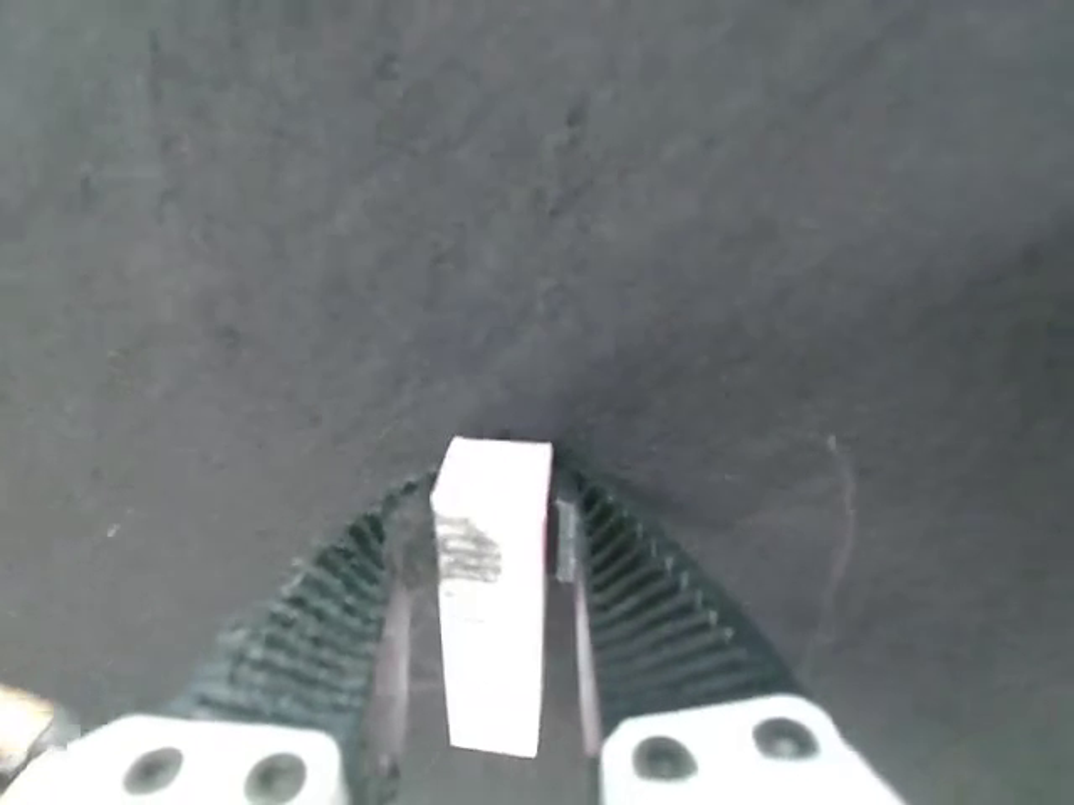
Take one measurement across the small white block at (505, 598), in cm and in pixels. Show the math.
Actual size ≈ 1.8 cm
Edges: (439, 595), (544, 600)
Size in pixels = √((544 - 439)² + (600 - 595)²) = 105 px
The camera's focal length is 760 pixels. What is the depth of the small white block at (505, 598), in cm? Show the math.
Depth = focal length · actual size / size in pixels = 760 · 1.8 / 105 = 13.0 cm
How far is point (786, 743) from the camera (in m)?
0.08
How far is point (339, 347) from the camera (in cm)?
11.7
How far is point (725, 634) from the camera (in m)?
0.09
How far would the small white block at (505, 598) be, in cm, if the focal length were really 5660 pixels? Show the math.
Depth = focal length · actual size / size in pixels = 5660 · 1.8 / 105 = 97.0 cm
